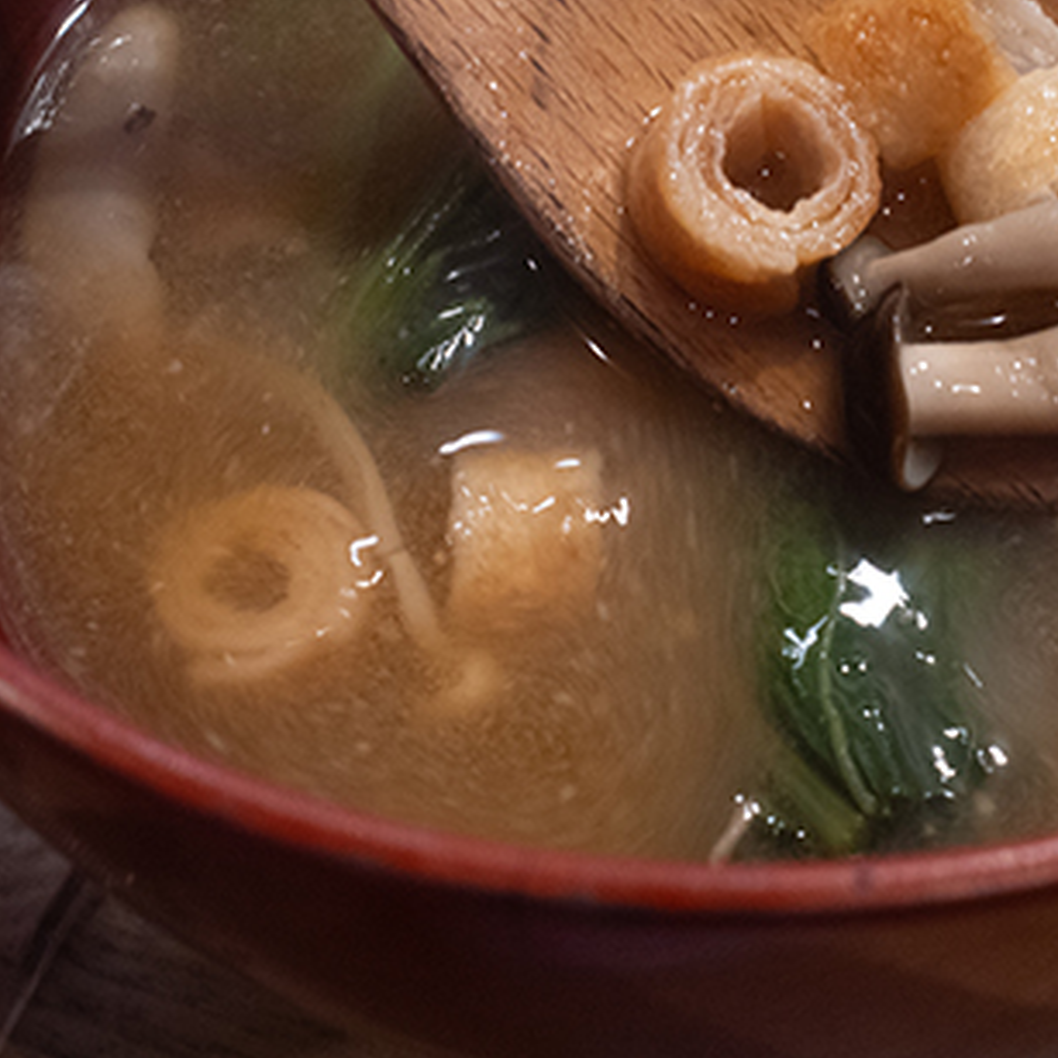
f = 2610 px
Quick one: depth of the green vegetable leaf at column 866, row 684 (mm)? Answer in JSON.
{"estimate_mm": 144}
